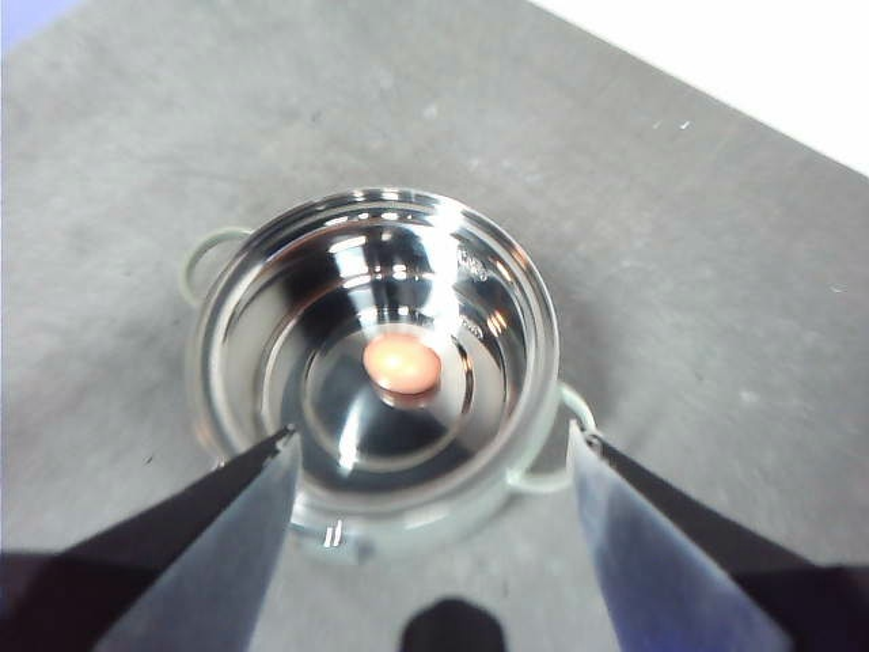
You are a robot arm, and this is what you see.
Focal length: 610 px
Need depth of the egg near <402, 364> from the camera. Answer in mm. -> 433 millimetres from the camera.
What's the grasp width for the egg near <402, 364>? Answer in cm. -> Just about 5.5 centimetres.
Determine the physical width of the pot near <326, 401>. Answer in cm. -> About 22.6 centimetres.
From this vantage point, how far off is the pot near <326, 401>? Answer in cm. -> Estimated at 45.2 centimetres.
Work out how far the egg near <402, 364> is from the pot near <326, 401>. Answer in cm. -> Looks like 6.7 centimetres.
